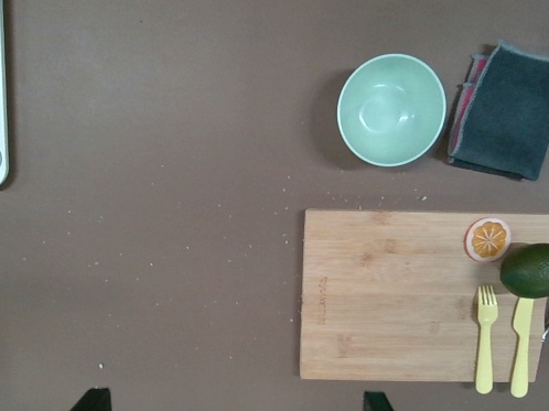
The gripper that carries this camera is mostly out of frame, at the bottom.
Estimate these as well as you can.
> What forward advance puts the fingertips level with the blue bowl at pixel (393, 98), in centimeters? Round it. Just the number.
36
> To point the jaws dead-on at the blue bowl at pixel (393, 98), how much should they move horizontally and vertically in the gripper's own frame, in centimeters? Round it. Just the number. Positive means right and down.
(+16, -19)
